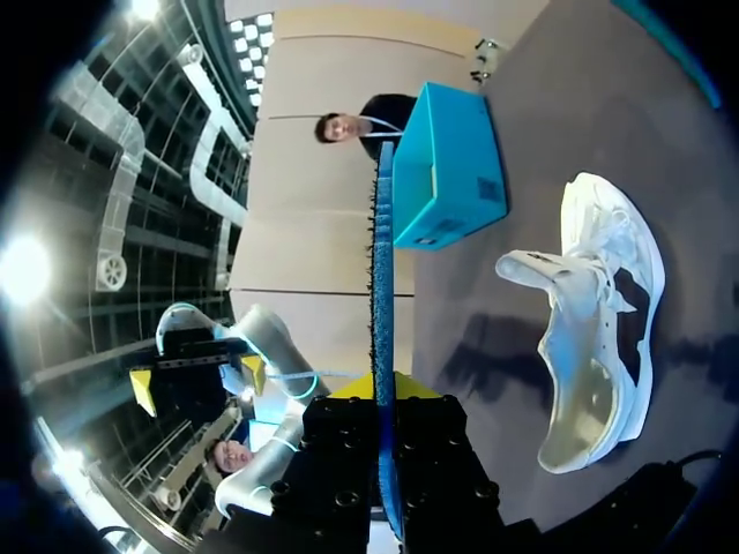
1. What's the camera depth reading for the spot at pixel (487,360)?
It's roughly 1.4 feet from the lens.
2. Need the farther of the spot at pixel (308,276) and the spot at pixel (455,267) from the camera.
The spot at pixel (308,276), I'd say.
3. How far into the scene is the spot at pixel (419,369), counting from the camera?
2.7 feet, roughly.
